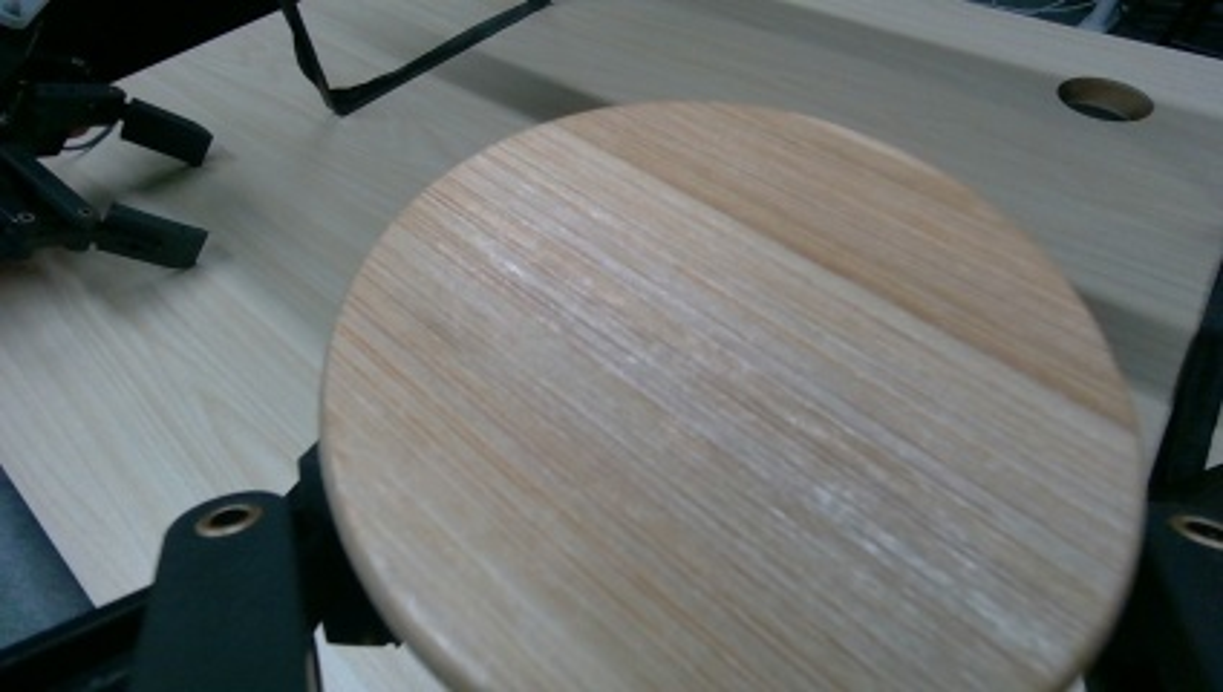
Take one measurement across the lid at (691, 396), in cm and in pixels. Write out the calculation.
Actual span: about 8.9 cm
Opposite edges: (324, 396), (1129, 396)
Span in the image = 1129 - 324 = 805 px
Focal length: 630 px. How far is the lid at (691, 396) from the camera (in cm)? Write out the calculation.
Depth = focal length * actual span / span in the image = 630 * 8.9 / 805 = 7.0 cm
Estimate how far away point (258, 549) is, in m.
0.068
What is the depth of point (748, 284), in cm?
7.8
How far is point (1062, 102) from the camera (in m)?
0.371
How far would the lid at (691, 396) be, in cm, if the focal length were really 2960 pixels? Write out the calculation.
Depth = focal length * actual span / span in the image = 2960 * 8.9 / 805 = 32.7 cm
